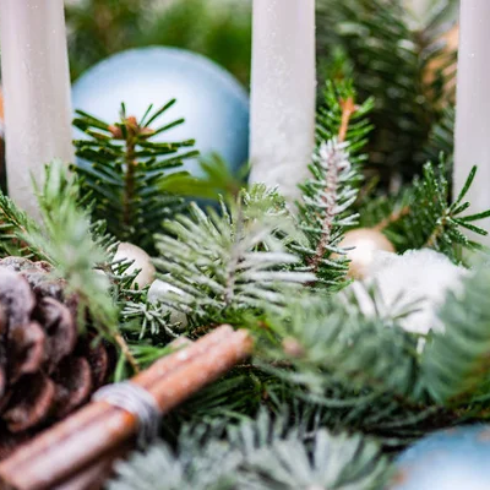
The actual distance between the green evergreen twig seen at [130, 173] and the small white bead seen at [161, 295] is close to 6.6 cm.
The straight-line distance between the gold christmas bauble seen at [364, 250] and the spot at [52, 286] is 10.0 cm.
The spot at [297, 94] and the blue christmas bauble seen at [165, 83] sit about 6.8 cm from each other.
